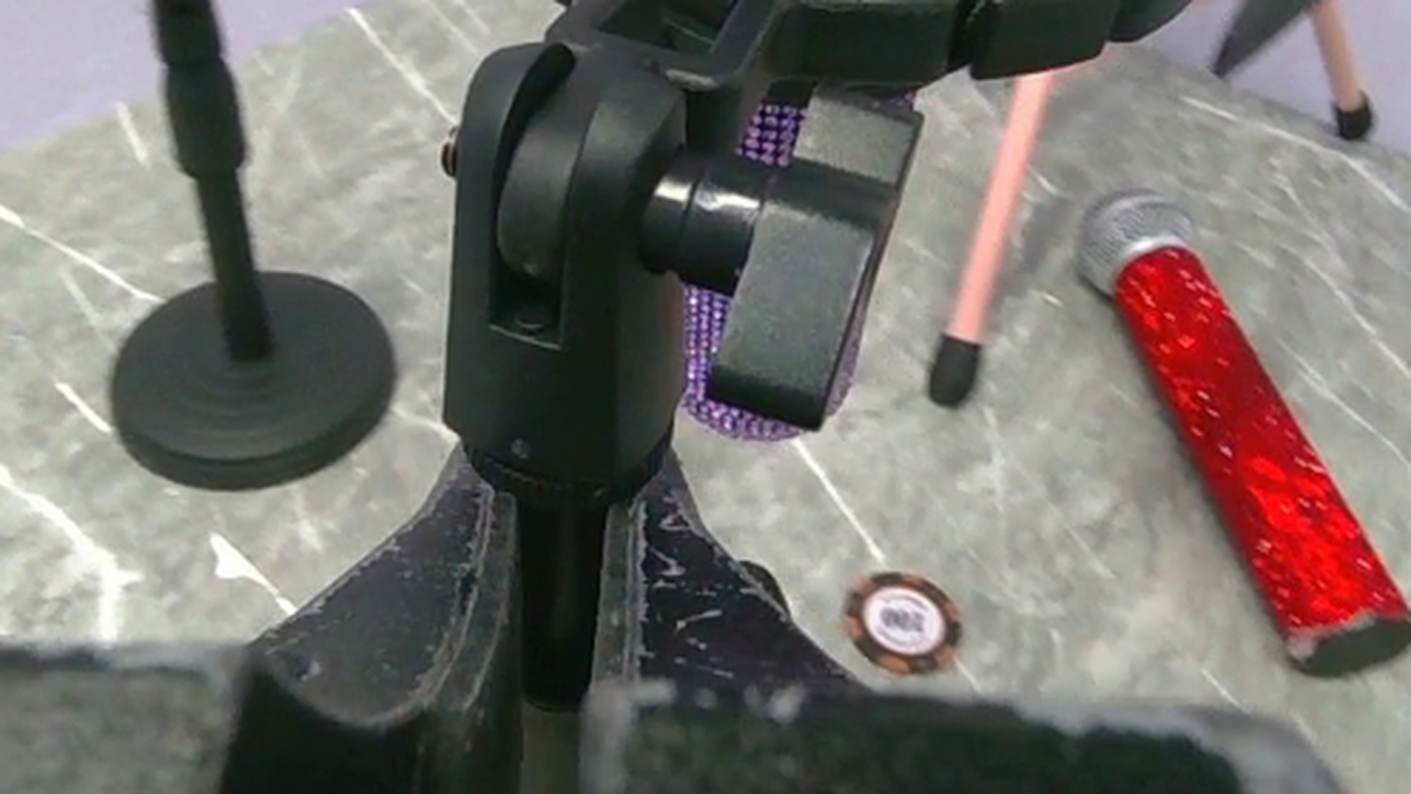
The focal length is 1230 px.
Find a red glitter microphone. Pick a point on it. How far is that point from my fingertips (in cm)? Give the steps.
Where the fingertips would meet: pixel (586, 445), depth ≈ 14.9 cm
Red glitter microphone: pixel (1238, 436), depth ≈ 45.6 cm
Ahead = object depth − fingertip depth = 45.6 − 14.9 = 30.7 cm
Right of the fingertips ≈ 23.1 cm
Down from the fingertips ≈ 3.3 cm
Distance = √(ahead² + right² + down²) = √(30.7² + 23.1² + 3.3²) = 38.6 cm
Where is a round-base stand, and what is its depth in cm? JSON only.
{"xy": [246, 368], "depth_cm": 47.5}
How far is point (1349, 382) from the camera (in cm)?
53.1
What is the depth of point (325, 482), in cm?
45.7
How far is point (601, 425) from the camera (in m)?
0.102
